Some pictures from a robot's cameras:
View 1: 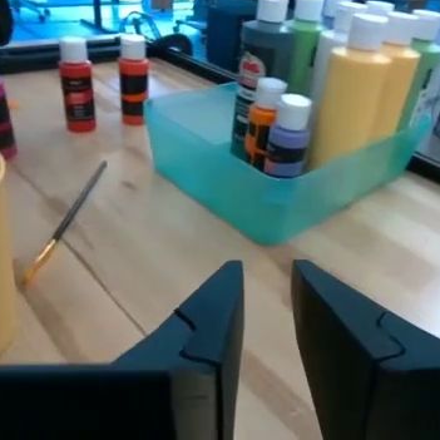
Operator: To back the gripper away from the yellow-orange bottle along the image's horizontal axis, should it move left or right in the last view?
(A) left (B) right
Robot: (A)
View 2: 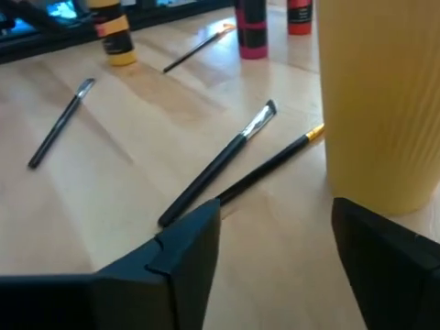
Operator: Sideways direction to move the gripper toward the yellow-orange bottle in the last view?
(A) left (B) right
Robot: (A)
